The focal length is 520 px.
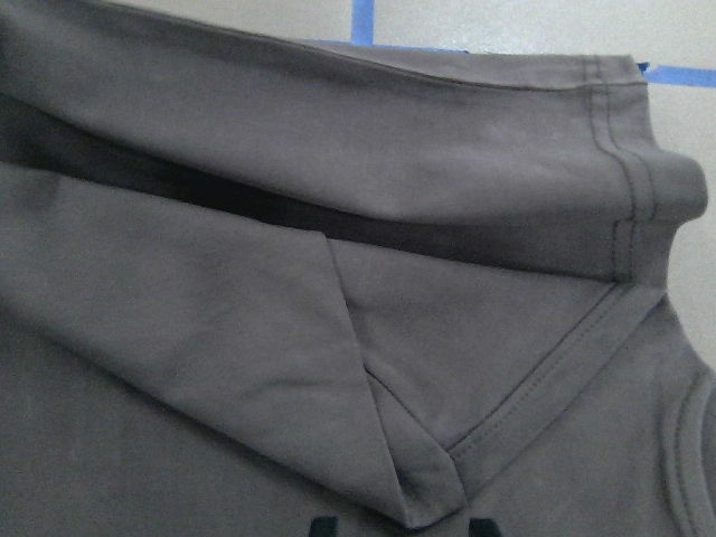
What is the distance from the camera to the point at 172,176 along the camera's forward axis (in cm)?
20.2

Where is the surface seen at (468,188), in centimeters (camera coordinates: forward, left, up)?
(18.4, -3.9, 2.8)

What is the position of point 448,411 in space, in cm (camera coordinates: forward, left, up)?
(18.3, -3.1, -5.1)

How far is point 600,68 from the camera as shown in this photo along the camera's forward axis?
0.212m

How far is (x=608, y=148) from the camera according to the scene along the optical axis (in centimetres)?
19.4

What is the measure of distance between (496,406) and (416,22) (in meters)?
0.174

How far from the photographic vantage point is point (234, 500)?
16.9 cm

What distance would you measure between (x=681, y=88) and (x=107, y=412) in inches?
10.83

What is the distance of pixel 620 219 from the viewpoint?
174mm

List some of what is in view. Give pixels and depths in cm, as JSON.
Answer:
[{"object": "shirt", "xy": [336, 280], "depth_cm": 18.6}]

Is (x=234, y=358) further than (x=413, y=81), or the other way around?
(x=413, y=81)

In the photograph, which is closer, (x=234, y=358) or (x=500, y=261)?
(x=234, y=358)

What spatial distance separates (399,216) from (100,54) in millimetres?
126

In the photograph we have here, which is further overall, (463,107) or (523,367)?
(463,107)

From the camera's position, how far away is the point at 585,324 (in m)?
0.189

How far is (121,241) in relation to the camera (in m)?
0.189

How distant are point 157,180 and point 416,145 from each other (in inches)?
4.04

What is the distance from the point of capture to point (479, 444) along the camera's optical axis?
17.9cm
